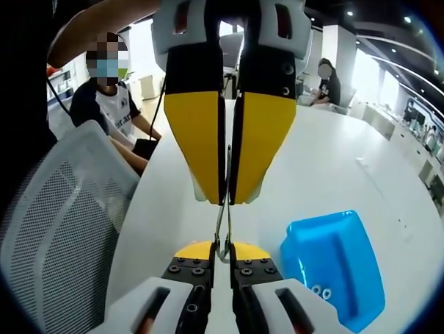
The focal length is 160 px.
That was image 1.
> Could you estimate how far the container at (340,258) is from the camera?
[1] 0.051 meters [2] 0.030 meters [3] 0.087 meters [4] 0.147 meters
4
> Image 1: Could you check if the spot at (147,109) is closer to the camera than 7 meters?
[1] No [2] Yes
2
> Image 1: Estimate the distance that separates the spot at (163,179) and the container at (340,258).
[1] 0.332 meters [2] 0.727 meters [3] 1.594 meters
1
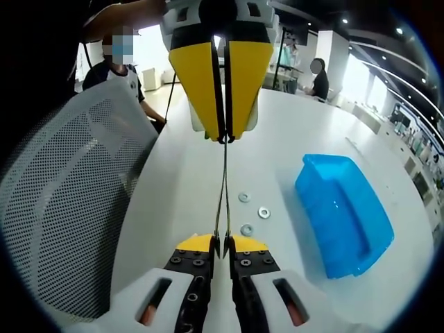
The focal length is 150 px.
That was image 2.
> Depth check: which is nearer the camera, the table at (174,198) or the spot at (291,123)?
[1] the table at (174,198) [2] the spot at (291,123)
1
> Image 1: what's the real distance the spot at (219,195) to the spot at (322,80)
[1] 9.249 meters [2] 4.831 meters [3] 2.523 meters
3
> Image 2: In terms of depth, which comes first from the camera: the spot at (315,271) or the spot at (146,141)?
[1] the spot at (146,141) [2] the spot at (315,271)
2
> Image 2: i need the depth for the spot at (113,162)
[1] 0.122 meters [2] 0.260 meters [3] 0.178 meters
3
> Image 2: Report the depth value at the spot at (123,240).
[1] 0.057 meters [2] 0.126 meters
2
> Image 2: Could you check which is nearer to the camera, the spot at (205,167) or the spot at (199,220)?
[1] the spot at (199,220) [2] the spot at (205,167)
1
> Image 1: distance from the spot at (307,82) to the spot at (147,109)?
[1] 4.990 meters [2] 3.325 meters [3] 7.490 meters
2
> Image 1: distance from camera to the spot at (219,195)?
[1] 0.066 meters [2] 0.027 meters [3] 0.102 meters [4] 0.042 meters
1
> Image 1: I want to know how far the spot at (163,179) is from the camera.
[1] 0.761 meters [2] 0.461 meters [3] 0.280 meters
3
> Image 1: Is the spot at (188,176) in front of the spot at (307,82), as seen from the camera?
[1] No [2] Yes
2
